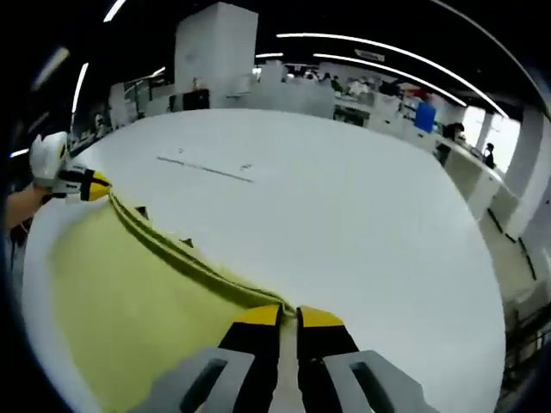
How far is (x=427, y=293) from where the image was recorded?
133mm

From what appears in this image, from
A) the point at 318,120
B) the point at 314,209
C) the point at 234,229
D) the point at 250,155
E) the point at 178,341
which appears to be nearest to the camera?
the point at 178,341

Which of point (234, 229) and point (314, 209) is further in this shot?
point (314, 209)

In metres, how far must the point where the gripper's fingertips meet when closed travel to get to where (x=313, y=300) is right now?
0.017

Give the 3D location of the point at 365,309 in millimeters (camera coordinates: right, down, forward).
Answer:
(67, 73, 128)

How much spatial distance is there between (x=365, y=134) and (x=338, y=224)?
0.513 metres

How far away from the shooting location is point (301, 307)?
10.3 cm

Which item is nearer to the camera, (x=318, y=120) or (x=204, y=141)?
(x=204, y=141)

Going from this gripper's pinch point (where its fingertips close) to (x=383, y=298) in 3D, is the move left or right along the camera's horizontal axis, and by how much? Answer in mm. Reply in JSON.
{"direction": "right", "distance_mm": 76}

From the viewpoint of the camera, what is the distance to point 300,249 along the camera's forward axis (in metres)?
0.175

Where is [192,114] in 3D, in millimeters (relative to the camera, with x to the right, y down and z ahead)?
(-514, -598, 801)

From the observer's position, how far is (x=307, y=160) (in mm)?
329

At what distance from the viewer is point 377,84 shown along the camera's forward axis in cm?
402.7

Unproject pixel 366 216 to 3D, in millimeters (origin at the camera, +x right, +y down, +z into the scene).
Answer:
(104, -7, 217)

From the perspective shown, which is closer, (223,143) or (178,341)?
(178,341)

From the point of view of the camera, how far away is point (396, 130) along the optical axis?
154.0cm

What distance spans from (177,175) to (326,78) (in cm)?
647.2

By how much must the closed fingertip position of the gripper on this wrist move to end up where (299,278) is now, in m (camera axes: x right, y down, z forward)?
(0.001, -0.007, 0.023)

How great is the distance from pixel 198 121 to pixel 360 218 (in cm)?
74.7

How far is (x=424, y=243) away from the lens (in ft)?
0.601

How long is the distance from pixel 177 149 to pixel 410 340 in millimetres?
543

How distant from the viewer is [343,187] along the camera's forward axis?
0.265 m

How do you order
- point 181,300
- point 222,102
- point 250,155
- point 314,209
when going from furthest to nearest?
point 222,102, point 250,155, point 314,209, point 181,300

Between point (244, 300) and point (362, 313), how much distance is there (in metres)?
0.095

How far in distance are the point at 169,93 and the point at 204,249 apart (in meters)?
3.701

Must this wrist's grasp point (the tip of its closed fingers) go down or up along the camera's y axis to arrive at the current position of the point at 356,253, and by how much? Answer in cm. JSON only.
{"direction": "up", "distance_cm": 2.3}

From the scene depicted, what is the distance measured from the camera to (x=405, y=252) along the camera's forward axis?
17.3 cm
